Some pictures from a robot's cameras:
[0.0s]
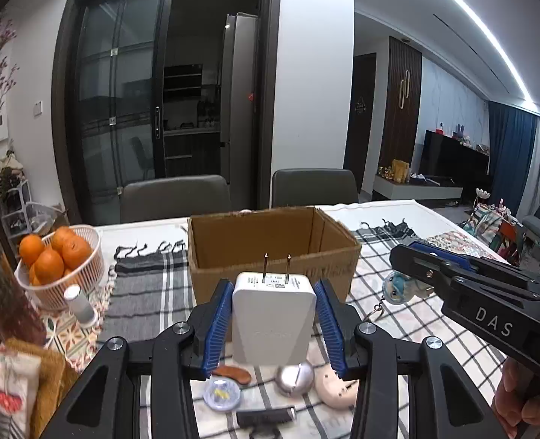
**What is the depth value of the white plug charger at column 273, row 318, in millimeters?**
108

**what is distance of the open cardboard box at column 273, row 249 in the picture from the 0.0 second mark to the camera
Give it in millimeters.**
437

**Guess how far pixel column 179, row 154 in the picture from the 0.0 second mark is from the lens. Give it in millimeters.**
3141

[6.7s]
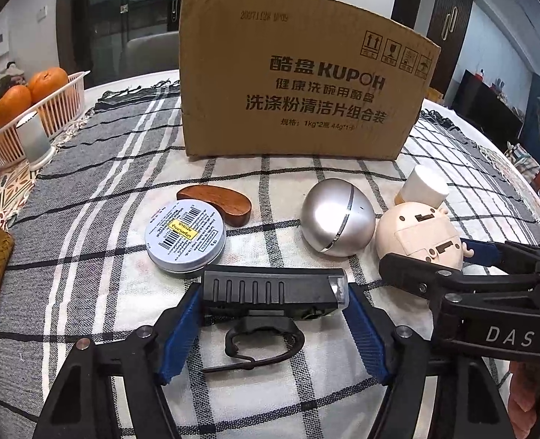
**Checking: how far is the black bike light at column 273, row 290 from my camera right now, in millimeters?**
102

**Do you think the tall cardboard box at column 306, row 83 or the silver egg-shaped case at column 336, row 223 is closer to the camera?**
silver egg-shaped case

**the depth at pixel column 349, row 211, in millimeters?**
137

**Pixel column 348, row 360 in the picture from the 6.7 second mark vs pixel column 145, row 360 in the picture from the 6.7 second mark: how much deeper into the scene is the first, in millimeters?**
45

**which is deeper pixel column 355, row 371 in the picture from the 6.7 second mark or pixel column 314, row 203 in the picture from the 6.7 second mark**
pixel column 314, row 203 in the picture from the 6.7 second mark

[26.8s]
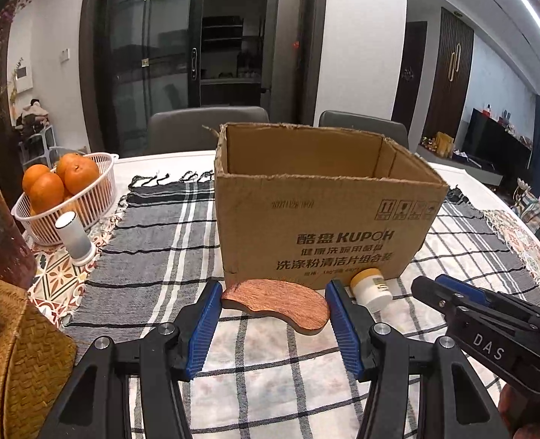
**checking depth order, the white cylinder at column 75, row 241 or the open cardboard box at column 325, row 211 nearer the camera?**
open cardboard box

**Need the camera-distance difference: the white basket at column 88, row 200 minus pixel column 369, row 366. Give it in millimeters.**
248

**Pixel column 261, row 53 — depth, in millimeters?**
2802

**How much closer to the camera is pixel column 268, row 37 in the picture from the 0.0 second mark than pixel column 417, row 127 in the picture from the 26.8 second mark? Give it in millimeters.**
1194

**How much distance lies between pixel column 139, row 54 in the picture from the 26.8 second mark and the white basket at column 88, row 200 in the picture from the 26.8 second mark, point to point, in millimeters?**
1365

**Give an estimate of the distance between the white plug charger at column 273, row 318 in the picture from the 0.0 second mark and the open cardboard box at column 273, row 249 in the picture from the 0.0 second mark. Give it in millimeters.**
330

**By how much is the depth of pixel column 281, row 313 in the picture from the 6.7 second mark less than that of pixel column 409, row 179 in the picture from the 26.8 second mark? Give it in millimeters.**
154

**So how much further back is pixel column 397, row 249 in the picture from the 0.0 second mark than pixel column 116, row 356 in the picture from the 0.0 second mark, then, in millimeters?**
83

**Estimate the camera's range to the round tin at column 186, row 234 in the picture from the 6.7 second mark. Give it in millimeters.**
125

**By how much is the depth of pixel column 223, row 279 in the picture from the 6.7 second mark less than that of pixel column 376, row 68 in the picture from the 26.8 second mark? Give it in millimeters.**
1065

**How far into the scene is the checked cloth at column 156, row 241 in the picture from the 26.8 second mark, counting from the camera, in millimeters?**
311

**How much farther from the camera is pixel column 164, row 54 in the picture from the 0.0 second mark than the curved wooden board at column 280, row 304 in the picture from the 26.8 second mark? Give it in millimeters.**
977

